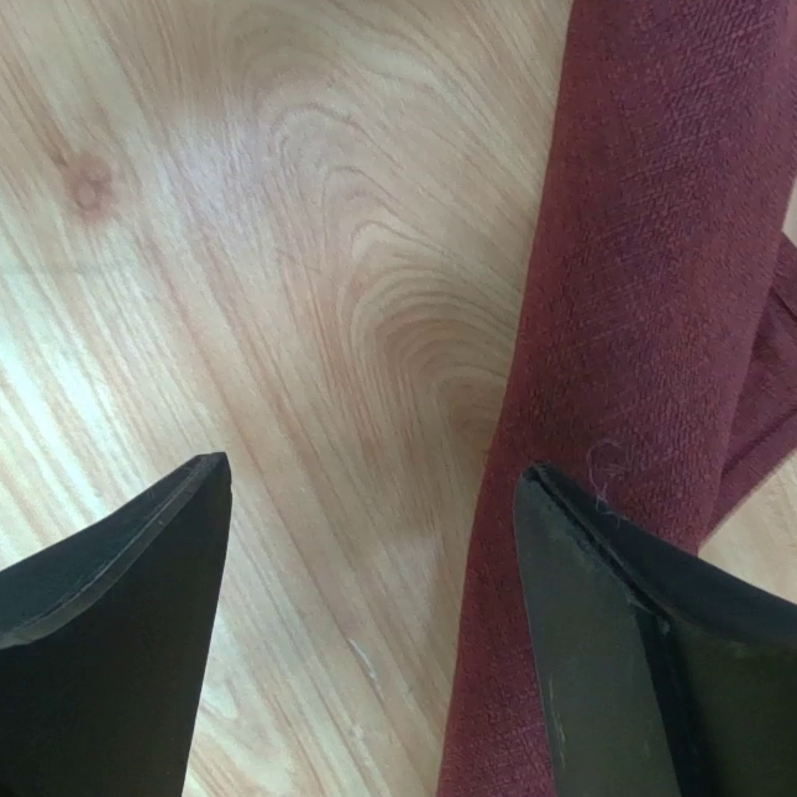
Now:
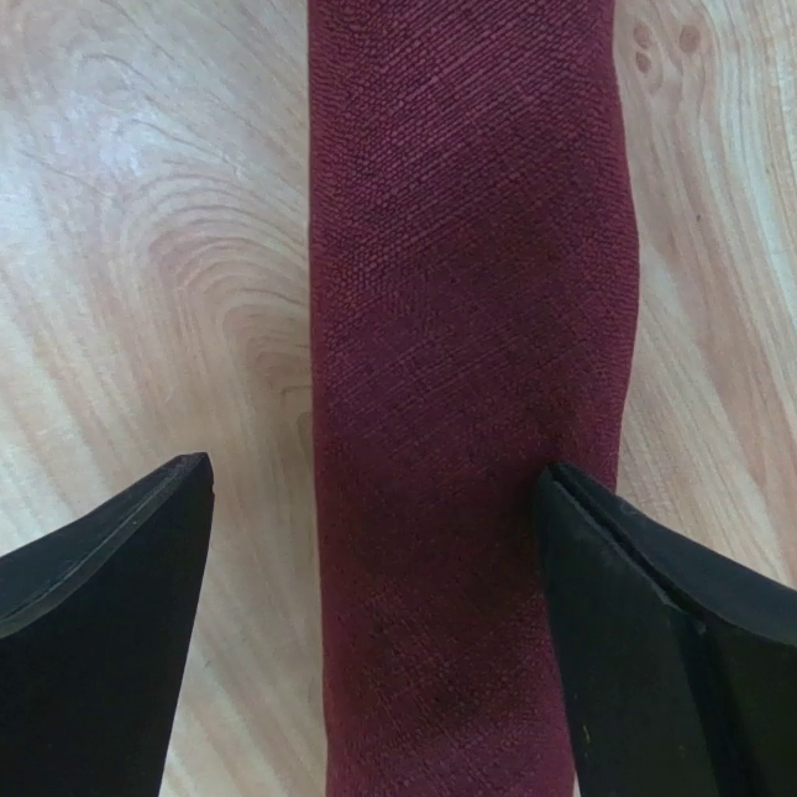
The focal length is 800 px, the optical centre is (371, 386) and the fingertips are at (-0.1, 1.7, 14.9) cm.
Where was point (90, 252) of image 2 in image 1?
[327, 334]
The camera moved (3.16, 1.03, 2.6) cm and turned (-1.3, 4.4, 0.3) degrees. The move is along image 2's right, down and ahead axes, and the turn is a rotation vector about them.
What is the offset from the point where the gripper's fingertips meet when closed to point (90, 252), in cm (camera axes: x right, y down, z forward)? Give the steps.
Match in image 1: (327, 334)
Lens distortion: small
Corrected for the turn = (327, 334) rotated by (1.3, -4.4, -0.3) degrees = (265, 316)
Disparity in x = 265 - 90 = 175 px
Pixels from centre = 265 - 371 = -106 px
Depth = (focal length × move right - pixels from centre × move ahead) / disparity = (800 × 3.16 - (-106) × 2.6) / 175 = (2528 - (-275.6)) / 175 = 2803.6 / 175 = 16.0 cm
Right of the camera = (x - centre x) × depth / focal length = (90 - 371) × 16.0 / 800 = -5.6 cm
Down from the camera = (y - centre y) × depth / focal length = (252 - 386) × 16.0 / 800 = -2.7 cm
From the fingertips = (right, down, depth) - fingertips = (-5.6, -2.7, 16.0) - (-0.1, 1.7, 14.9) = (-5.5, -4.4, 1.1) cm
Would the fingertips close on that exact spot? no
